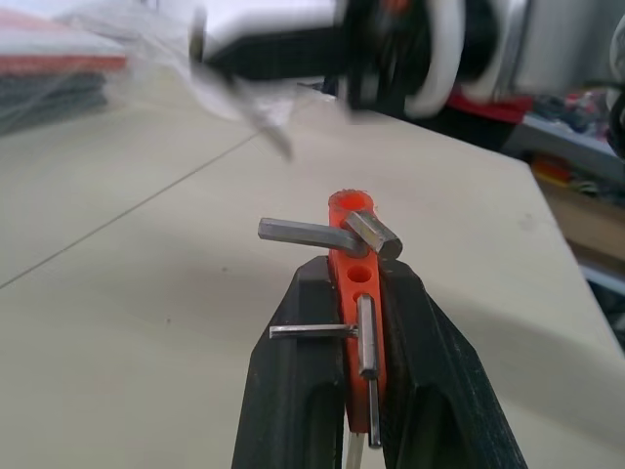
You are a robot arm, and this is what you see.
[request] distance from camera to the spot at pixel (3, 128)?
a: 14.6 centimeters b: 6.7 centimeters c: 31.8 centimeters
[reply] c
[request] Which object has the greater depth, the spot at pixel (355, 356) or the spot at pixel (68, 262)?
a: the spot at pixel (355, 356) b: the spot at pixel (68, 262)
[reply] b
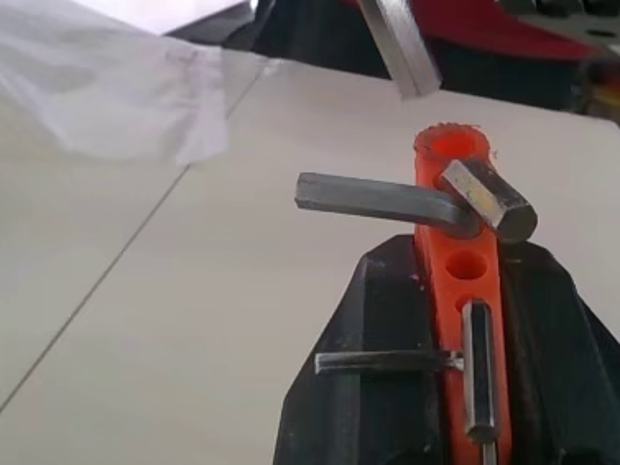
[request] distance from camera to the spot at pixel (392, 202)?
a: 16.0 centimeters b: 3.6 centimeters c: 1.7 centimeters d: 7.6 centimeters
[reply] d
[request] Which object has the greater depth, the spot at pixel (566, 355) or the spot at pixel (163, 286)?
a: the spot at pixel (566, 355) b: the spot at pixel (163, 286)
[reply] b
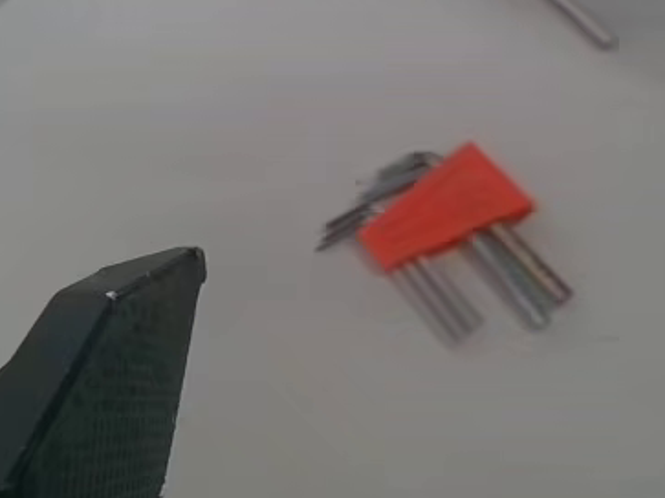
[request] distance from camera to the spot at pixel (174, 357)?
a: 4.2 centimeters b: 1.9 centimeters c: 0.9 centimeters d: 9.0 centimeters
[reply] d
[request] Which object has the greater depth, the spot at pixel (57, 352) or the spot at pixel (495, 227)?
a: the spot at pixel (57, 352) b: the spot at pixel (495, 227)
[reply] b
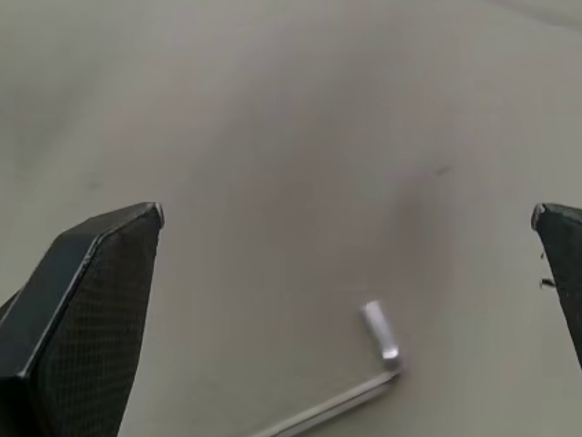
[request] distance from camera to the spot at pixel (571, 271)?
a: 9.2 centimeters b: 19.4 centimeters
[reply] a
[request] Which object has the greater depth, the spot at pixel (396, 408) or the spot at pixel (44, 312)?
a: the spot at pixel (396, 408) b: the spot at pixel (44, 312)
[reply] a
